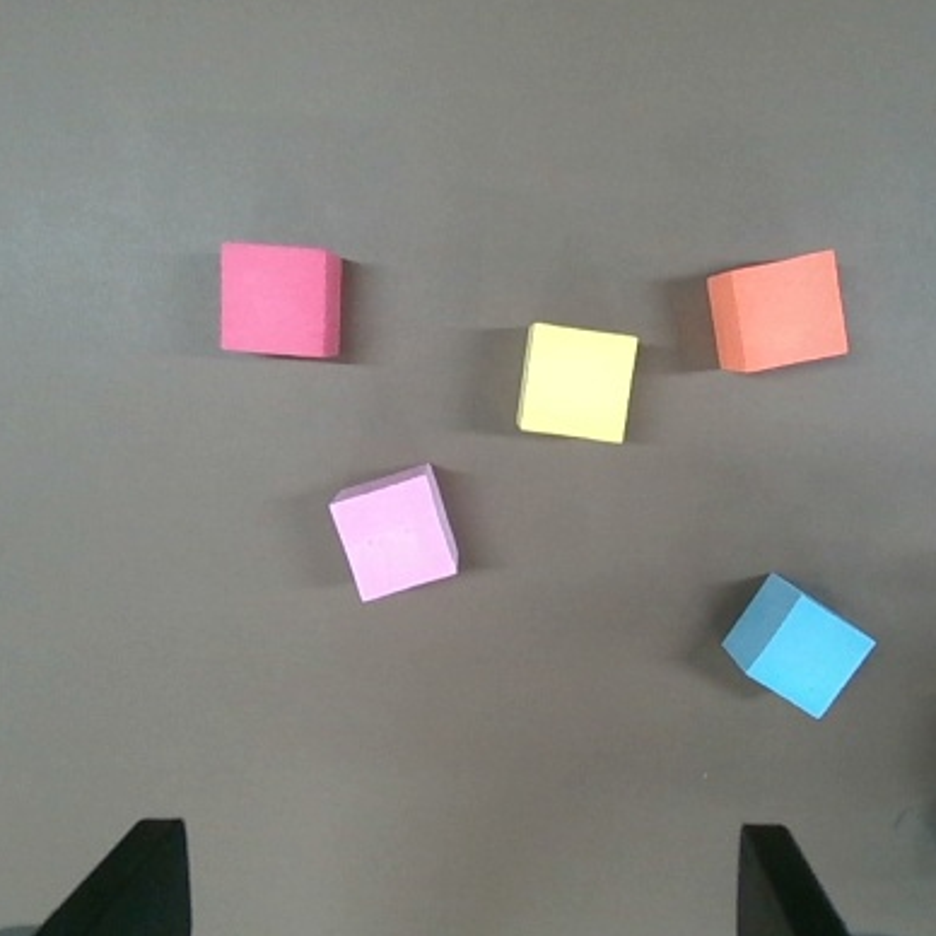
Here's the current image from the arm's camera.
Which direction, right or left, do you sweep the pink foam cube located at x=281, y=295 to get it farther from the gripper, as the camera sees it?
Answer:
left
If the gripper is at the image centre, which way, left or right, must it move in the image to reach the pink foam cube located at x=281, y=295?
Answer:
left
